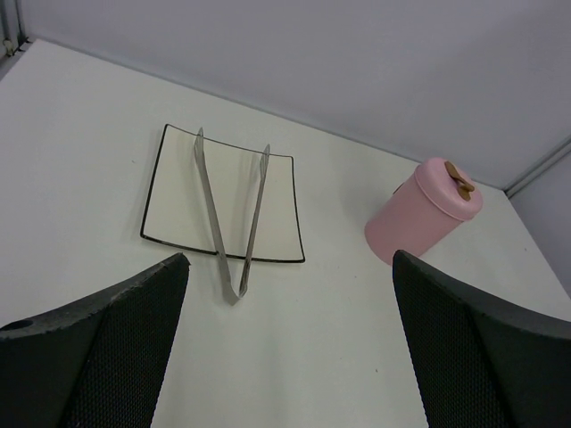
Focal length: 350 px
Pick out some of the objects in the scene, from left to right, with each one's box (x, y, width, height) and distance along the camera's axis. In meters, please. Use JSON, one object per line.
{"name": "white square plate", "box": [141, 125, 164, 138], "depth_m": 0.460}
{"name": "pink canister", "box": [365, 158, 118, 107], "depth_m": 0.474}

